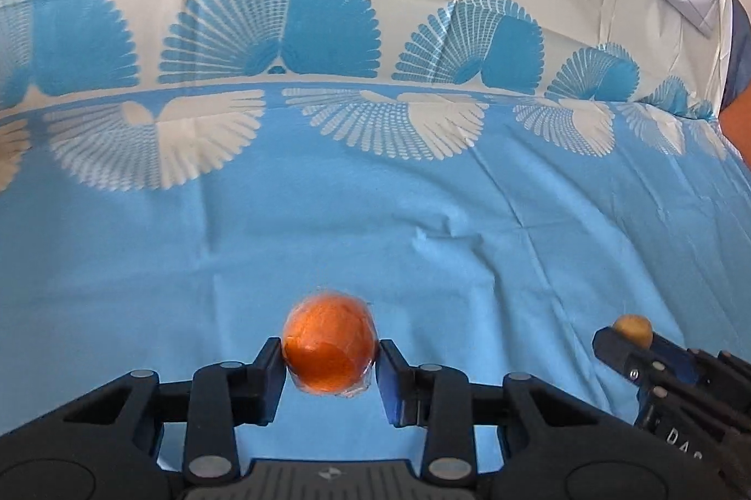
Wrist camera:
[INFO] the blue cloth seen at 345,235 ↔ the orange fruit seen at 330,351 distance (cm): 24.6
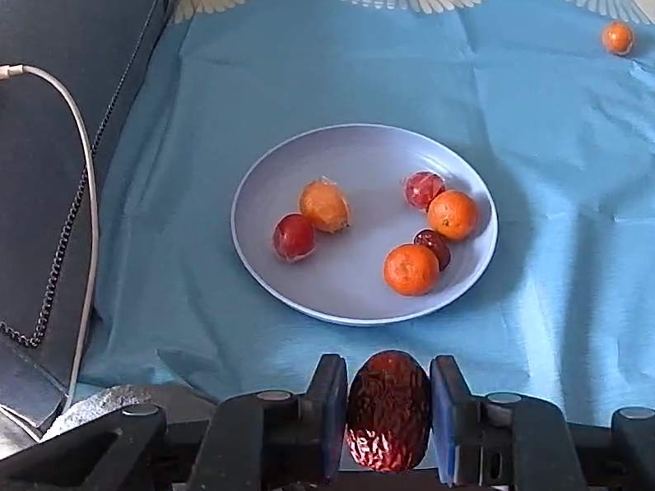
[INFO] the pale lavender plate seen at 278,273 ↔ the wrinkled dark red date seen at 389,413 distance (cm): 31.1
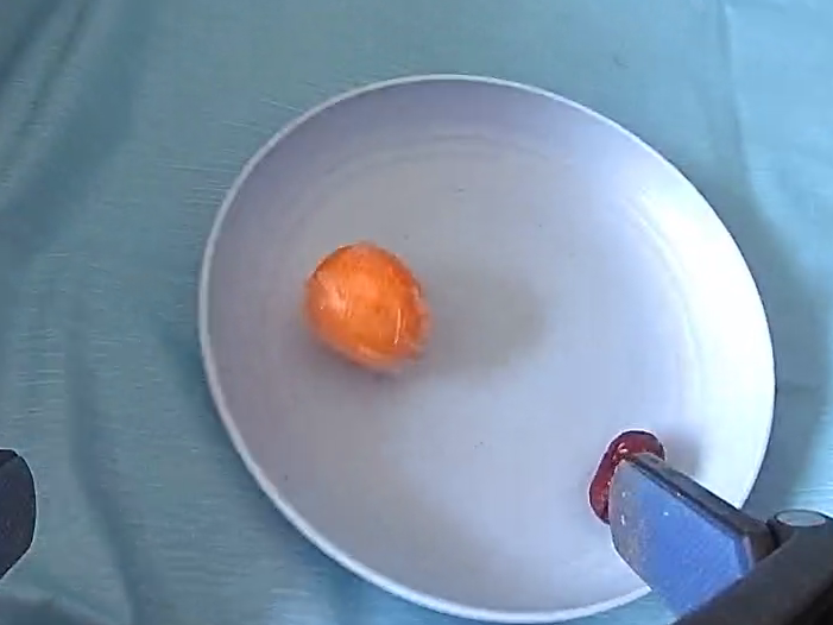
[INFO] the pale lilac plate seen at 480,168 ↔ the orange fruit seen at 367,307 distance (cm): 8.6
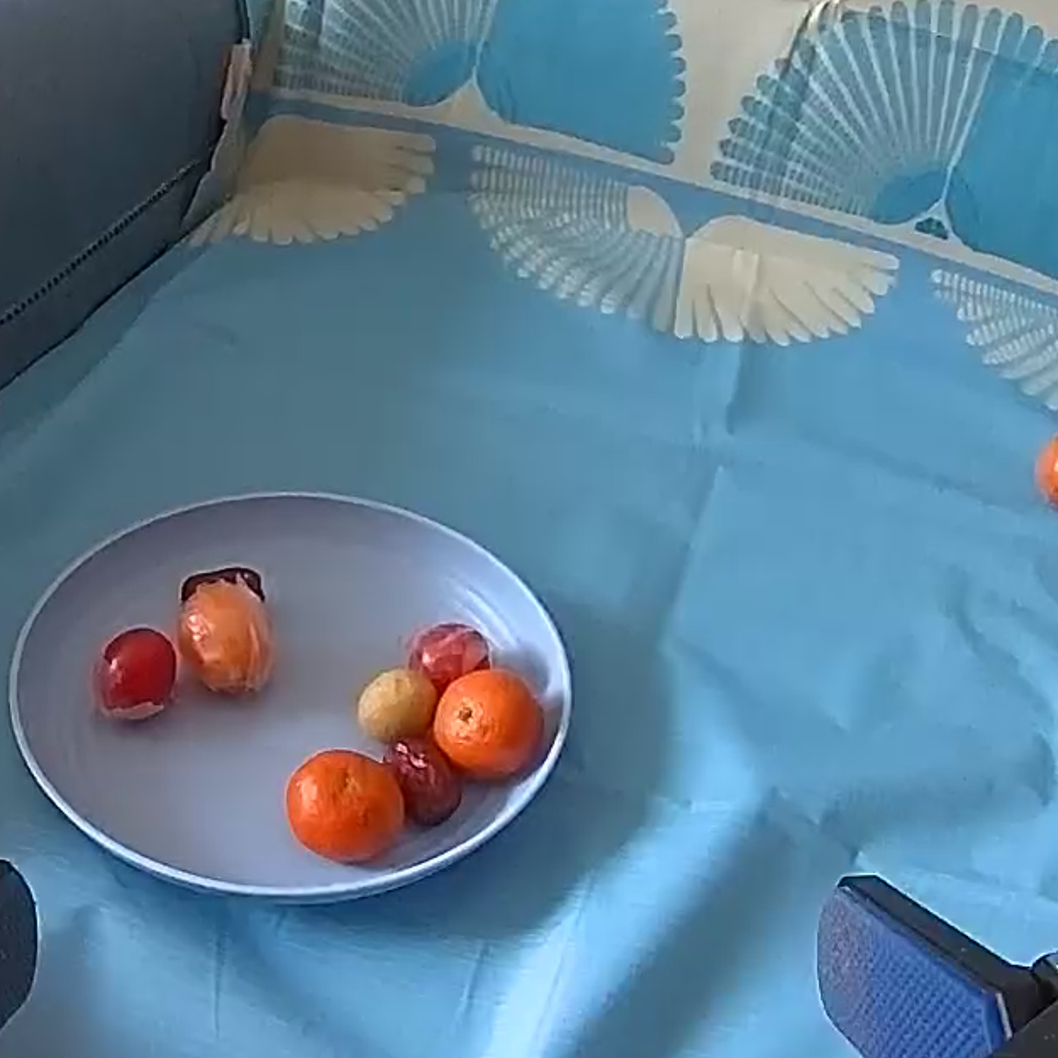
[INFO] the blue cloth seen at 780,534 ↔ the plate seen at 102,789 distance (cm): 31.7
